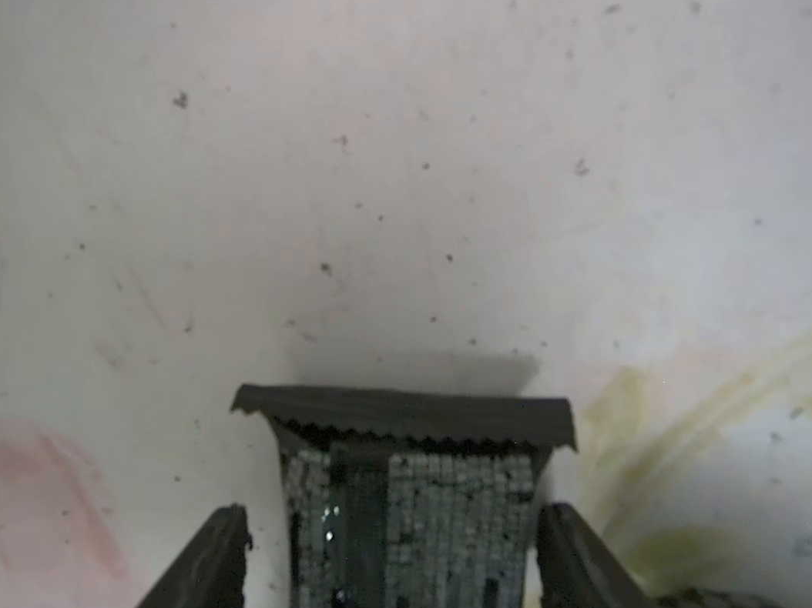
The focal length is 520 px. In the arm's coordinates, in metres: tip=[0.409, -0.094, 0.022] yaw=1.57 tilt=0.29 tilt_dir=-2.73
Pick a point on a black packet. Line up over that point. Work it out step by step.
Black packet: pixel (408, 434)
Spot straight below the gripper: (393, 535)
Gap right in the image ≈ 0.004 m
Gap up in the image ≈ 0.024 m
Image right, in the arm's axes = (cos(yaw), sin(yaw)) = (cos(1.57), sin(1.57)) = (0.001, 1.000)
Image up, in the arm's axes = (-sin(yaw), cos(yaw)) = (-1.000, 0.001)
Move = gap right × image right + gap up × image up = 0.004 × (0.001, 1.000) + 0.024 × (-1.000, 0.001) = (-0.024, 0.004) m
New position = tip + move = (0.409, -0.094) + (-0.024, 0.004) = (0.385, -0.090) m
Length of the move = √((-0.024)² + 0.004²) = 0.024 m
Lined up already (within 0.02 m)? 0.024 ≥ 0.02, so no
